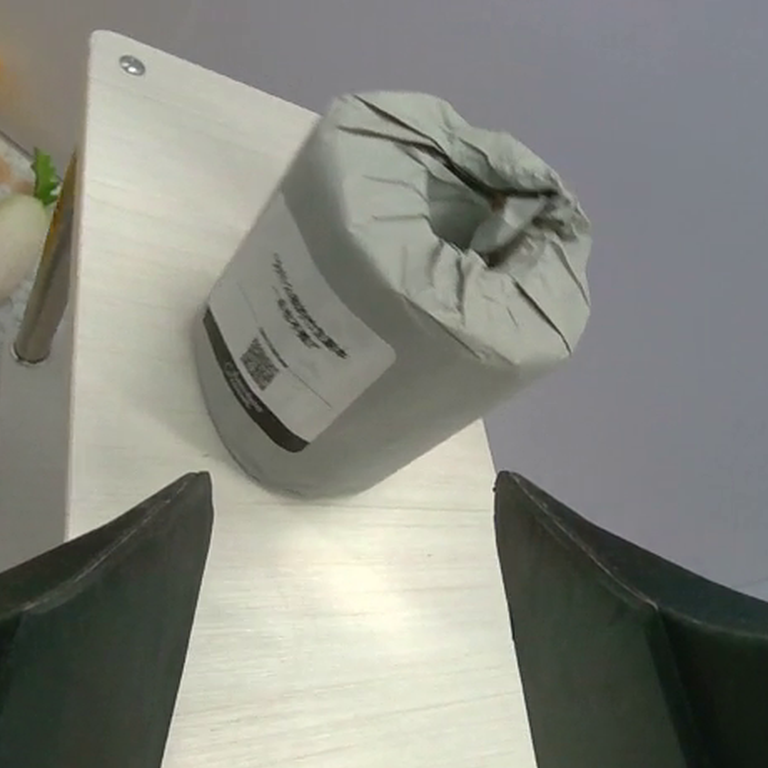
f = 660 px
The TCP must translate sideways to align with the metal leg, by 22 cm left.
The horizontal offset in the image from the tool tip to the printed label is 2 cm left.
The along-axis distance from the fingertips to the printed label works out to 6 cm.
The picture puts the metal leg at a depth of 45 cm.
